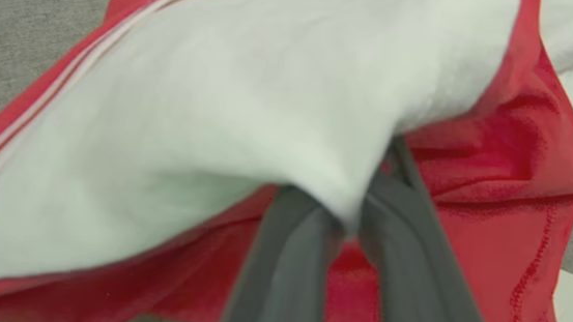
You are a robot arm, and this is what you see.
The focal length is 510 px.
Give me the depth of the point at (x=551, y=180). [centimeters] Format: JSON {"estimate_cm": 16.3}
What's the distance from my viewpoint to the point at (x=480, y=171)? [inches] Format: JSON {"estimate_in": 6.5}
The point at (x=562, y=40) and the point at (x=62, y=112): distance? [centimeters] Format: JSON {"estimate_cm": 19.6}
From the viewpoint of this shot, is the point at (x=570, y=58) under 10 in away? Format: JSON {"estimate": true}
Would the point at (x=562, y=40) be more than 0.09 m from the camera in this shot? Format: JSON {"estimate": true}
